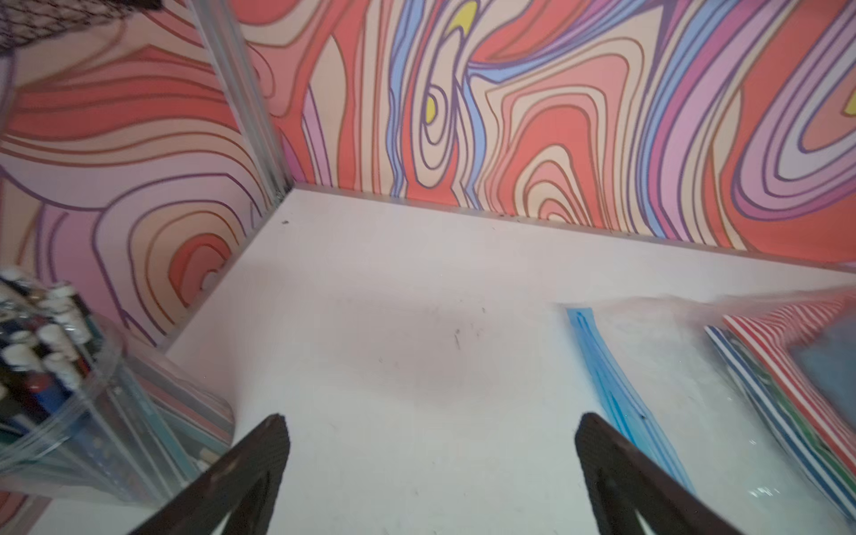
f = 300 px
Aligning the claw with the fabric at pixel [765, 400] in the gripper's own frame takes 32.6 cm to the right and 15.3 cm down.
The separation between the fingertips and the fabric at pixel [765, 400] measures 38.6 cm.
